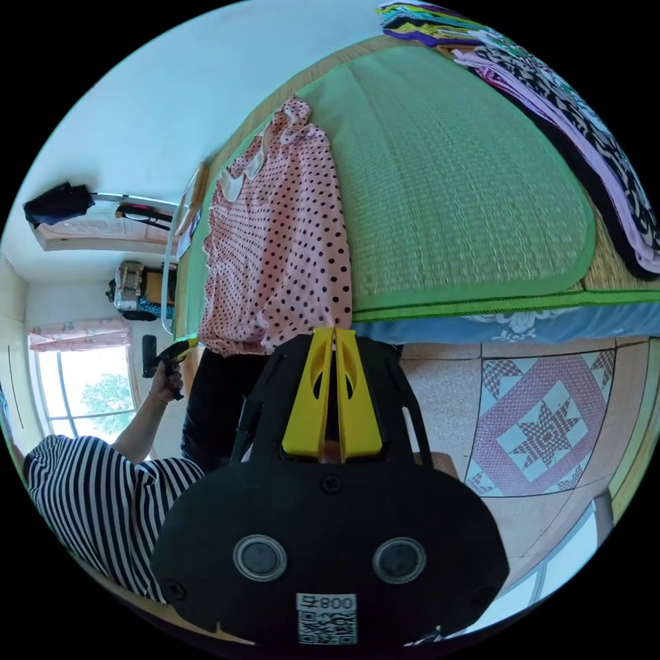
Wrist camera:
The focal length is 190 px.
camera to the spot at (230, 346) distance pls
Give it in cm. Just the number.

61.0

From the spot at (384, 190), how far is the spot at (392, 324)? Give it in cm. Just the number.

24.2

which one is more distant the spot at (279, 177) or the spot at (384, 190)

spot at (279, 177)

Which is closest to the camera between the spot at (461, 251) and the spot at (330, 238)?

spot at (461, 251)

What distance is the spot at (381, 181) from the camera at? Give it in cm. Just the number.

28.3

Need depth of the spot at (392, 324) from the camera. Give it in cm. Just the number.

30.9

